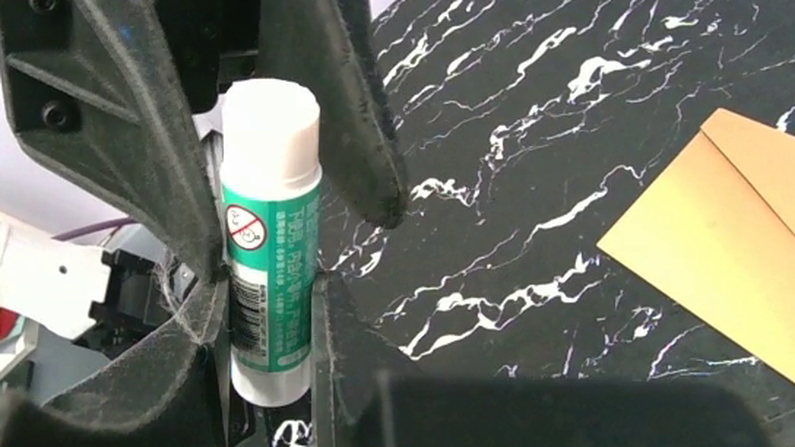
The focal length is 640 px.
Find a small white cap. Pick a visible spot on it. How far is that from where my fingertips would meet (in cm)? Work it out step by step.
Where the fingertips would meet: pixel (275, 281), depth ≈ 14.9 cm
Small white cap: pixel (271, 111), depth ≈ 11.0 cm
Ahead = object depth - fingertip depth = 11.0 - 14.9 = -3.9 cm
Right of the fingertips ≈ 0.1 cm
Down from the fingertips ≈ -3.4 cm
Straight-line distance = √(ahead² + right² + down²) = √((-3.9)² + 0.1² + (-3.4)²) = 5.2 cm
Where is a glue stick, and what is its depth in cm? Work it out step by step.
Location: (271, 170)
Edge pixels: (228, 243), (317, 243)
Size in the image = 317 - 228 = 89 px
True size ≈ 1.7 cm
Depth = focal length · true size / size in the image = 640 · 1.7 / 89 = 12.2 cm
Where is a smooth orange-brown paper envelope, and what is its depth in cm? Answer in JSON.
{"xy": [775, 232], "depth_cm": 33.0}
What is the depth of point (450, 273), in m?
0.463
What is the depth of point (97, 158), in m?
0.161
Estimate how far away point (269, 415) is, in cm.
52.4
